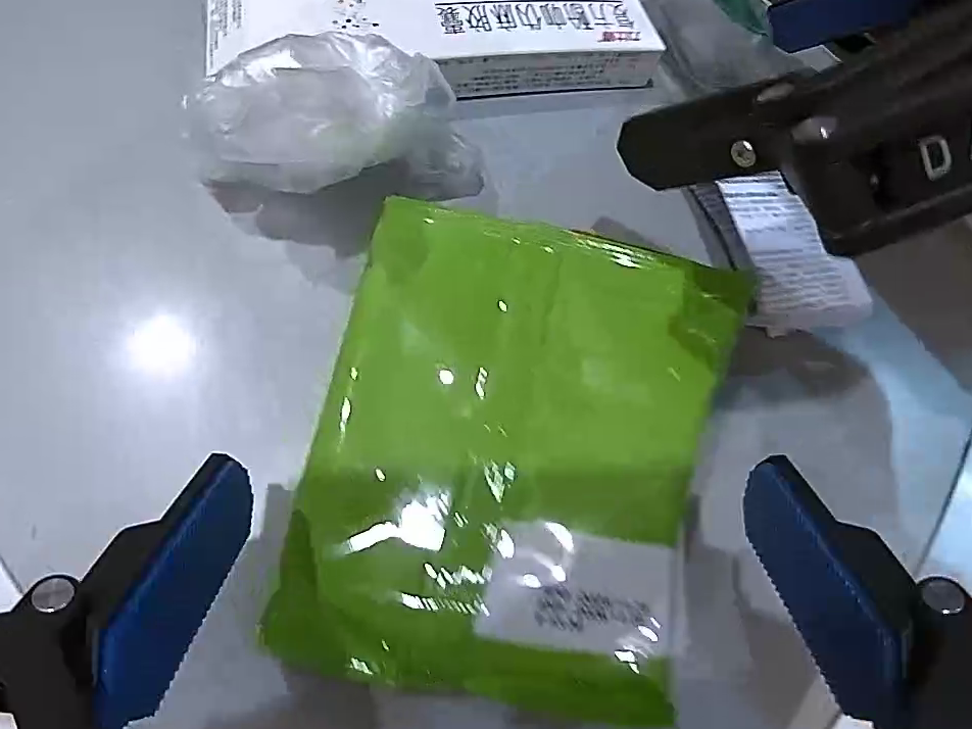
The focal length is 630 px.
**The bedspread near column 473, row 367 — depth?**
No bedspread visible.

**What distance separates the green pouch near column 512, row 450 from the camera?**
123 millimetres.

